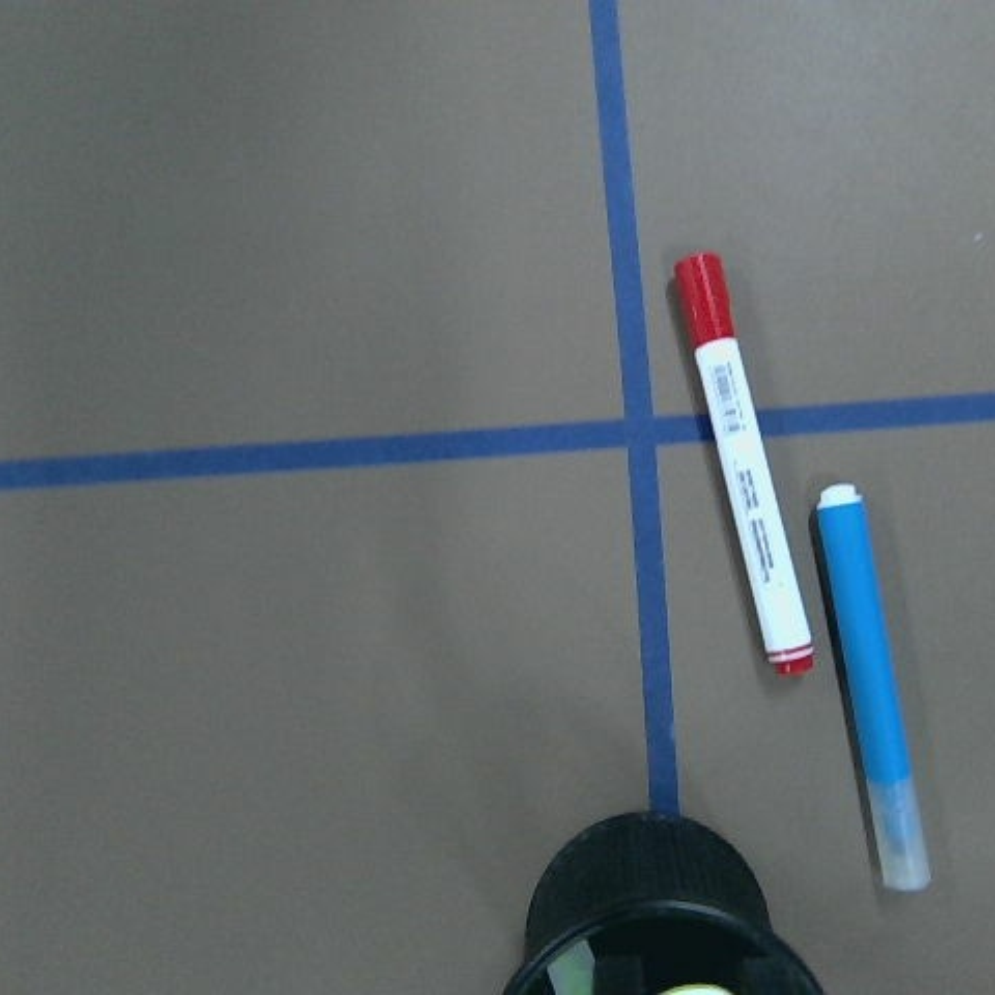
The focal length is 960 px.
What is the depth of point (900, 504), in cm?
33.4
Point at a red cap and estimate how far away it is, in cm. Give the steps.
Pixel: (701, 285)
Endpoints: (695, 256), (714, 339)
Span in pixels = sqrt((714 - 695)^2 + (339 - 256)^2) = 85 px
Physical span: about 2.9 cm
Depth = focal length * physical span / span in pixels = 960 * 2.9 / 85 = 32.8 cm
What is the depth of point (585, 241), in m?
0.339
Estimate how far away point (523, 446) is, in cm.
33.3
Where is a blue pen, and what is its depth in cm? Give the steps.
Pixel: (844, 529)
Endpoints: (836, 486), (908, 890)
Span in pixels = sqrt((908 - 836)^2 + (890 - 486)^2) = 410 px
Physical span: about 13.5 cm
Depth = focal length * physical span / span in pixels = 960 * 13.5 / 410 = 31.6 cm
